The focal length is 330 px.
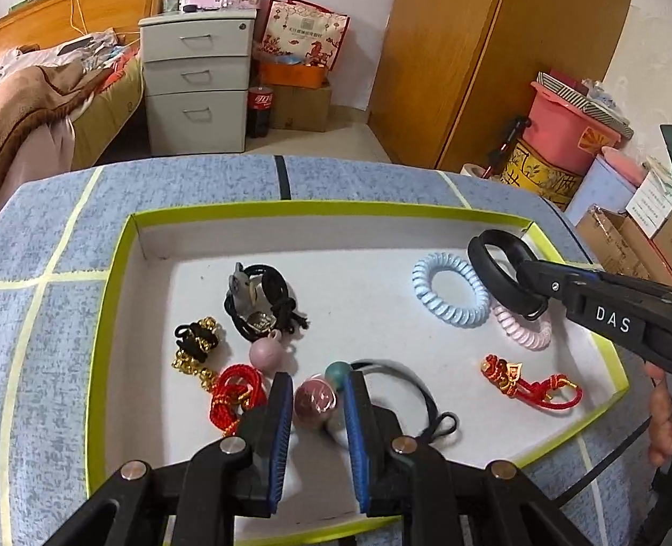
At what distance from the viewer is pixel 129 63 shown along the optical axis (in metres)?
0.80

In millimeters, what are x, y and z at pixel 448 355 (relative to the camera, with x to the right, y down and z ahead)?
(59, 43, 162)

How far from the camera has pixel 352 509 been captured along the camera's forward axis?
104mm

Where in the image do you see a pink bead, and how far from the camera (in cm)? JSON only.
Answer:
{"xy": [266, 351], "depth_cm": 13.0}

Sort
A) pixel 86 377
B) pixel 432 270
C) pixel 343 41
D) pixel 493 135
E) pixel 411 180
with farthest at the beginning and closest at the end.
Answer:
pixel 343 41 → pixel 493 135 → pixel 411 180 → pixel 432 270 → pixel 86 377

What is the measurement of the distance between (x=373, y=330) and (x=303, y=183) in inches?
4.96

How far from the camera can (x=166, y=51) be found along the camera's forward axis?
0.80 meters

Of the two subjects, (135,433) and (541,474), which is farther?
(541,474)

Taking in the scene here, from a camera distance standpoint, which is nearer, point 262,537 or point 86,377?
point 262,537

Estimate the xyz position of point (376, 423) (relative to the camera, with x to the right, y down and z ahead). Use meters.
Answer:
(0.012, 0.042, 0.084)

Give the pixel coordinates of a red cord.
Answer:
(236, 394)

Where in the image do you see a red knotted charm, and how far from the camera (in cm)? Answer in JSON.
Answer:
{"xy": [527, 388], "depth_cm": 14.8}

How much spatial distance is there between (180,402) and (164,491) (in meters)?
0.07

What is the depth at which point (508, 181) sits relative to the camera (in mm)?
947

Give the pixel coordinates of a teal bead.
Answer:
(337, 370)

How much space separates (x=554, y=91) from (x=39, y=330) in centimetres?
112.4

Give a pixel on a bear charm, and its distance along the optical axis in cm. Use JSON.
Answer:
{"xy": [241, 287], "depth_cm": 14.2}

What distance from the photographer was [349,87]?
1.50 m

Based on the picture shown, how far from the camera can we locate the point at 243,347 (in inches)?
5.61

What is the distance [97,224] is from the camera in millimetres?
175

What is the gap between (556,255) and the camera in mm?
203

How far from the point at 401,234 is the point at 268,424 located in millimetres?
150
